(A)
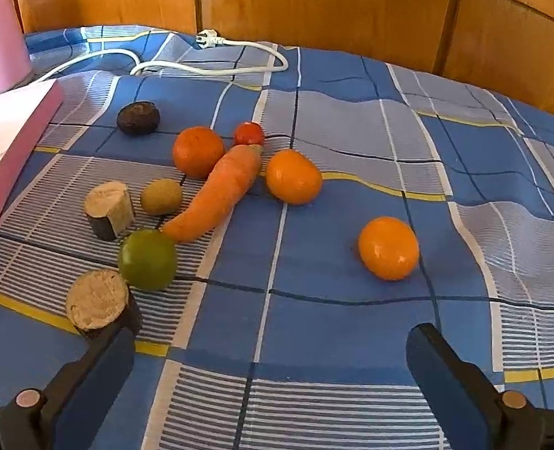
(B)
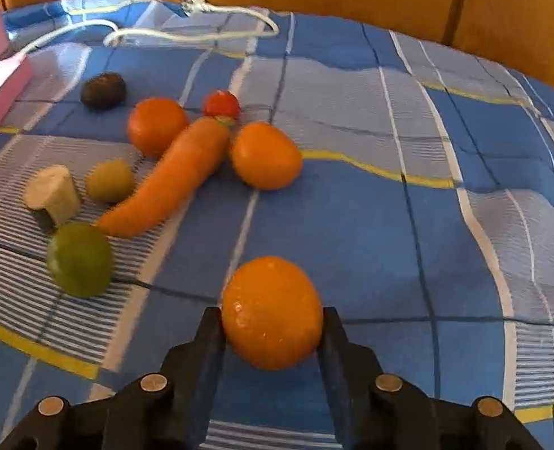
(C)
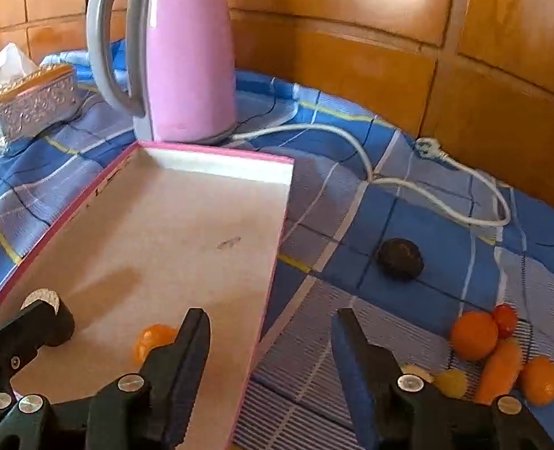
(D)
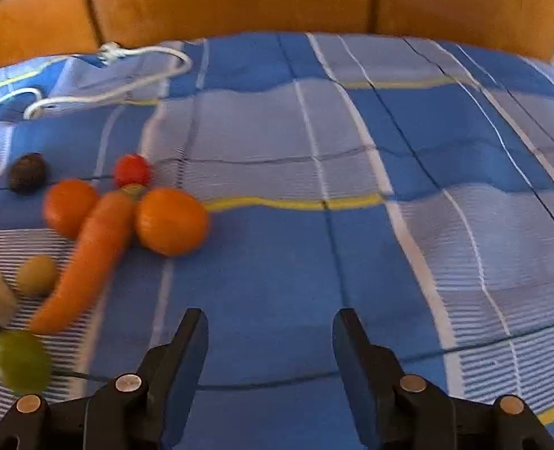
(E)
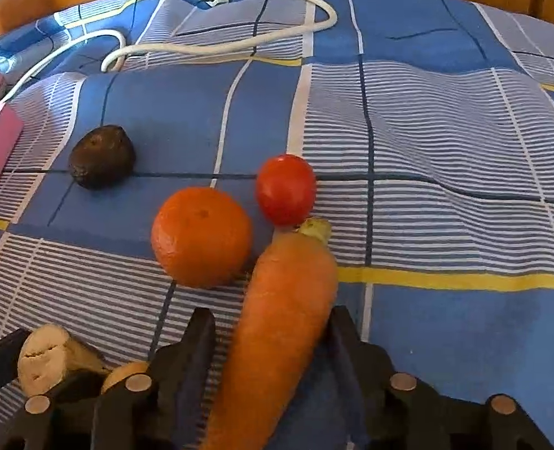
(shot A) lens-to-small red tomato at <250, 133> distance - 27.7 cm
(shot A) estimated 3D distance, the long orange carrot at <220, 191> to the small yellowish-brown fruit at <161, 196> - 4.0 cm
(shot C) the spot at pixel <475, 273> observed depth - 29.8 cm
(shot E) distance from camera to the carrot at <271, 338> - 10.3 cm
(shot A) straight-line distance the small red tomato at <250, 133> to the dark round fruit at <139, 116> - 10.8 cm
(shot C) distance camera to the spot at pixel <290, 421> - 18.8 cm
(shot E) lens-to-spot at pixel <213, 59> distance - 22.6 cm
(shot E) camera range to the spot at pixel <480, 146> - 16.0 cm
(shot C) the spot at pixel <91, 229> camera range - 29.1 cm
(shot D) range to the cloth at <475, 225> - 18.5 cm
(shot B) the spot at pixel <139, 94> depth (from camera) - 26.6 cm
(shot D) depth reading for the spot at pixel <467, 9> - 39.6 cm
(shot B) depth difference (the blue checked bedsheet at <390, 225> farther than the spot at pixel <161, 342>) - 5.4 cm
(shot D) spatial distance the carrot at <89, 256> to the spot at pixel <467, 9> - 57.5 cm
